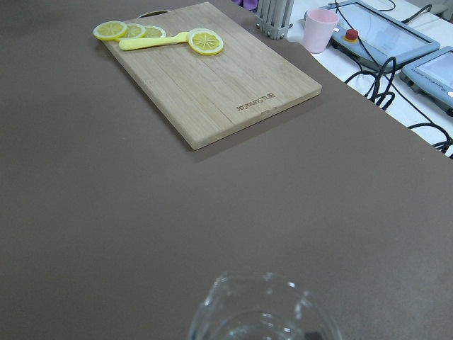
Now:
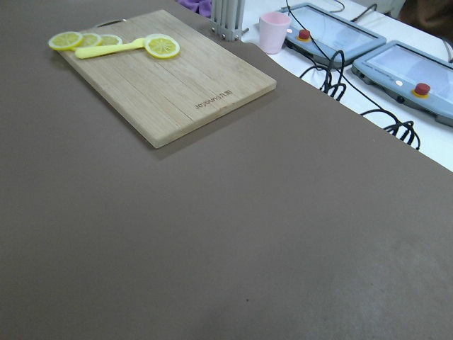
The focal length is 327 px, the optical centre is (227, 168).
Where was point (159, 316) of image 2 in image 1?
[189, 328]
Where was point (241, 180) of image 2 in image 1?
[279, 191]
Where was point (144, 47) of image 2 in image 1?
[187, 42]
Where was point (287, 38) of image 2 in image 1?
[332, 37]
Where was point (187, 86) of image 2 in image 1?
[229, 86]
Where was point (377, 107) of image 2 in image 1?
[427, 120]
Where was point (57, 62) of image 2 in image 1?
[101, 52]
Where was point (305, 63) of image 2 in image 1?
[350, 65]
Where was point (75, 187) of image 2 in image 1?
[112, 184]
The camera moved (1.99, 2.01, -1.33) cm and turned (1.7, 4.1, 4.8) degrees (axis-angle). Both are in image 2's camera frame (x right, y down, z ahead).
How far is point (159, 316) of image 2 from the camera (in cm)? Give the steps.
Same point in image 1: (189, 328)
Lens distortion: small
With the camera's turn undone = (189, 328) rotated by (-1.7, -4.1, -4.8) degrees = (179, 346)
Parallax in y = 346 - 316 = 30 px
Pixels from centre = 346 - 168 = 178 px
Depth = (focal length * move down - pixels from centre * move ahead) / parallax = (327 * 2.01 - 178 * (-1.33)) / 30 = (657.27 - (-236.74)) / 30 = 894.01 / 30 = 29.8 cm
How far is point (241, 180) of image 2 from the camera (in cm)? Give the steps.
Same point in image 1: (279, 191)
Lens distortion: small
With the camera's turn undone = (279, 191) rotated by (-1.7, -4.1, -4.8) degrees = (257, 197)
Parallax in y = 197 - 180 = 17 px
Pixels from centre = 197 - 168 = 29 px
Depth = (focal length * move down - pixels from centre * move ahead) / parallax = (327 * 2.01 - 29 * (-1.33)) / 17 = (657.27 - (-38.57)) / 17 = 695.84 / 17 = 40.9 cm
